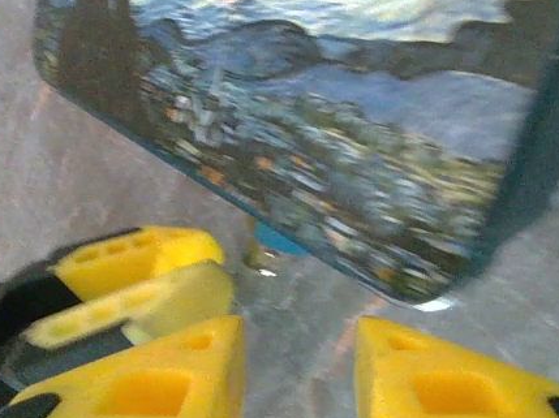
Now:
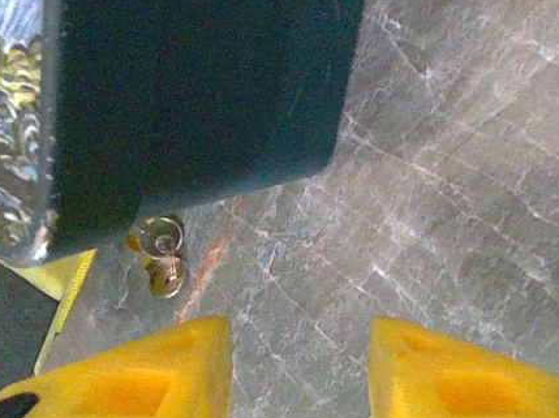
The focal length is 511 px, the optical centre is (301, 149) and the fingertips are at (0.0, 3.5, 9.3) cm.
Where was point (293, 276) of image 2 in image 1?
[484, 305]
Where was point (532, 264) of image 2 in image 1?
out of view
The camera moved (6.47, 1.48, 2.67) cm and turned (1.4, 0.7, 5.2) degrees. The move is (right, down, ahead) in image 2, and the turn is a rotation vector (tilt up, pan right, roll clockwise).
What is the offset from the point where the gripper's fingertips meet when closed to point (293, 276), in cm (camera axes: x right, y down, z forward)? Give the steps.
In image 1: (484, 305)
Lens distortion: small
Without the rotation = (484, 305) rotated by (-1.4, -0.7, -5.2) degrees = (492, 301)
Parallax in x = 492 − 293 = 199 px
Pixels from centre = 492 − 301 = 191 px
Depth = (focal length × move right − pixels from centre × move ahead) ÷ parallax = (511 × 6.47 − 191 × 2.67) ÷ 199 = (3306.17 − 509.97) ÷ 199 = 2796.2 ÷ 199 = 14.1 cm
Right of the camera = (x − centre x) × depth ÷ focal length = (293 − 301) × 14.1 ÷ 511 = -0.2 cm
Down from the camera = (y − centre y) × depth ÷ focal length = (276 − 149) × 14.1 ÷ 511 = 3.5 cm
Offset = (right, down, depth) − fingertips = (-0.2, 3.5, 14.1) − (0.0, 3.5, 9.3) = (-0.2, 0.0, 4.8) cm
Between the fingers? no
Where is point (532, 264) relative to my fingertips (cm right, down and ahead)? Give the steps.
In image 1: out of view, so can't triangulate
Estimated depth ≈ 10.2 cm
Right of the camera = (x − centre x) × depth ÷ focal length = (532 − 301) × 10.2 ÷ 511 = 4.6 cm
Down from the camera = (y − centre y) × depth ÷ focal length = (264 − 149) × 10.2 ÷ 511 = 2.3 cm
Offset = (right, down, depth) − fingertips = (4.6, 2.3, 10.2) − (0.0, 3.5, 9.3) = (4.6, -1.2, 0.9) cm
Between the fingers? maybe
